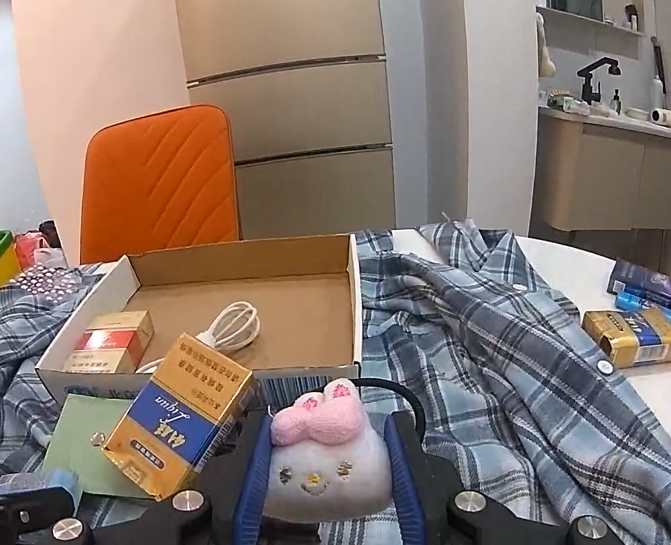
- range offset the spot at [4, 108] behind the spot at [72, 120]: 32.5 in
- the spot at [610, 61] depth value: 46.7 in
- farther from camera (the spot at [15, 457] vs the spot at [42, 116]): the spot at [42, 116]
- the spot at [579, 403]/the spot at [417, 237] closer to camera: the spot at [579, 403]
